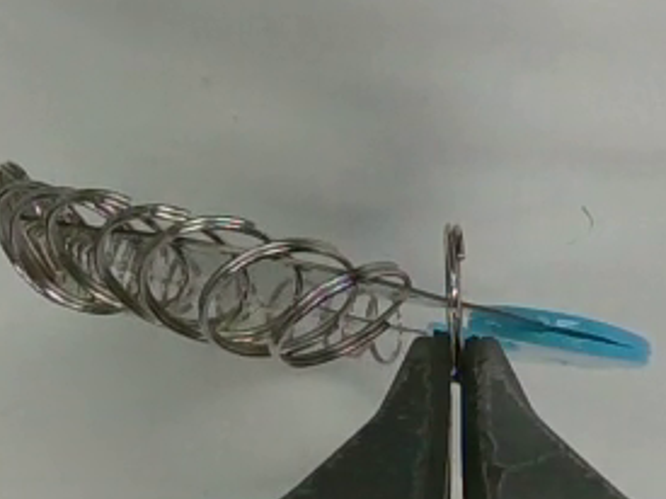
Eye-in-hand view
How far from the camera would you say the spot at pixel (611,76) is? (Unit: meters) 0.376
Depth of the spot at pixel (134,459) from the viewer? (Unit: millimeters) 297
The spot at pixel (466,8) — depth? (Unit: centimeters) 34.9
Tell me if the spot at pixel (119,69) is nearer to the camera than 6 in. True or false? false
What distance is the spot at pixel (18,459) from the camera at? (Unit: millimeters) 285
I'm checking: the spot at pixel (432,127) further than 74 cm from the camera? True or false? false
